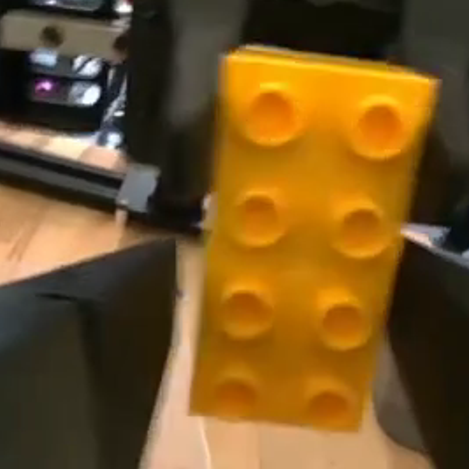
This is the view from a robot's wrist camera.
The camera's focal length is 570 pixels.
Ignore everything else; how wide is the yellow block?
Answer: 3.1 cm
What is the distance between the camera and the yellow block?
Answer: 8.7 cm
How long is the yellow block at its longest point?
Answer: 6.2 cm
